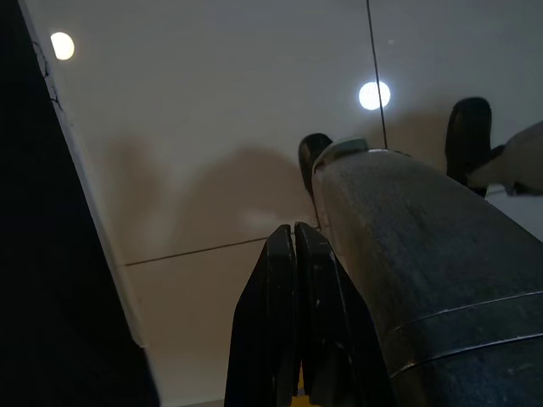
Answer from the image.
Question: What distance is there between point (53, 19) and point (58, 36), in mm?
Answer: 26 millimetres

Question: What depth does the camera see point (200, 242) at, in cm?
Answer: 64.3 centimetres

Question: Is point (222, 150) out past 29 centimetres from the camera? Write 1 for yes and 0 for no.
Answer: 1

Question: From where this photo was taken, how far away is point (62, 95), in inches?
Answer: 22.5 inches

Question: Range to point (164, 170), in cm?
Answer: 60.9 centimetres

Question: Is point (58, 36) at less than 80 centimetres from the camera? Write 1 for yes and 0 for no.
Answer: 1

